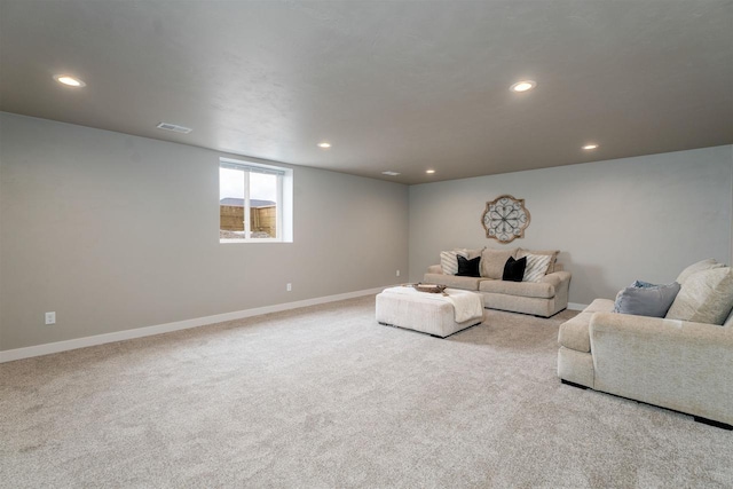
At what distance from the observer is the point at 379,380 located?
2811mm

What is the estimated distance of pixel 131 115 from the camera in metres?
3.26

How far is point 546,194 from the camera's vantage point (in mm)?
5824

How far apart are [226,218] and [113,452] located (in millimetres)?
3466

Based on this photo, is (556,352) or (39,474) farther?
(556,352)

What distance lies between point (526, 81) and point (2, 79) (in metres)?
3.79

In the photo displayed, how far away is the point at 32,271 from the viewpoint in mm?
3402

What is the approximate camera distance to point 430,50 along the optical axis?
213 cm

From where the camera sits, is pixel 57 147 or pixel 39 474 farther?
pixel 57 147

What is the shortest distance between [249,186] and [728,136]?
19.8ft

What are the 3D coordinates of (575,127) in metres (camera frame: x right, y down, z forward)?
(2.17, -1.21, 3.61)

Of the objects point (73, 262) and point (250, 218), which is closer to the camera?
point (73, 262)

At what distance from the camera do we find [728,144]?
435 cm

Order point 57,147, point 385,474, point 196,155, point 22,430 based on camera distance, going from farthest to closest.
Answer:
point 196,155, point 57,147, point 22,430, point 385,474

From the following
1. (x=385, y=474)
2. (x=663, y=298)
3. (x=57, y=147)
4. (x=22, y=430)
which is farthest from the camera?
(x=57, y=147)

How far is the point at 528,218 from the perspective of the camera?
19.8 feet

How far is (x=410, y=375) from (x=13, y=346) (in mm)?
3755

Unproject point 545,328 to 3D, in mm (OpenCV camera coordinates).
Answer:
(2255, 1052, 4387)

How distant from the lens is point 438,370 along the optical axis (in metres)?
3.02

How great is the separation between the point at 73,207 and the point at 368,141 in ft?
10.6

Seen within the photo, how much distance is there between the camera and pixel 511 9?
174cm

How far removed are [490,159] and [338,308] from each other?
128 inches

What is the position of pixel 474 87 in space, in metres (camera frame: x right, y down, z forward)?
(0.82, -1.19, 2.65)
